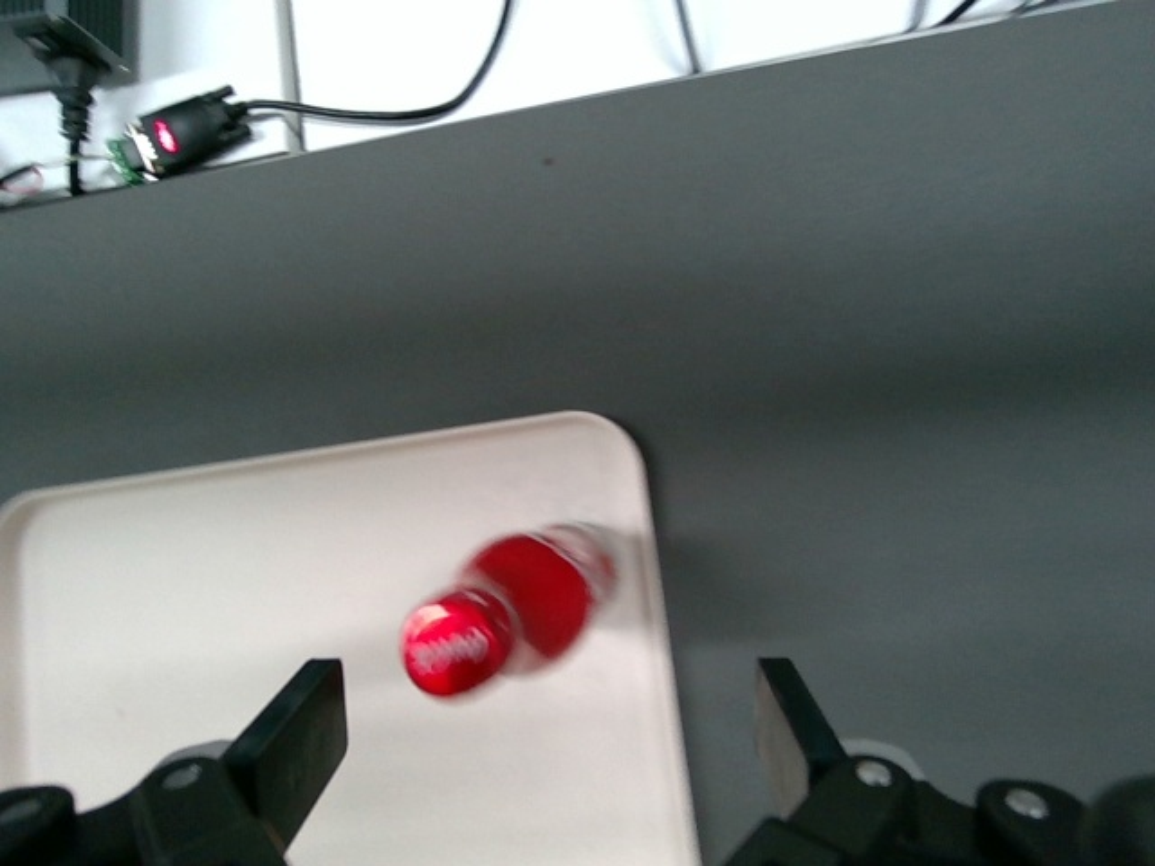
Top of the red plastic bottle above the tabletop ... 16 centimeters.
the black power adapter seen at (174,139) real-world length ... 8 centimeters.
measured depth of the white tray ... 38 centimeters.
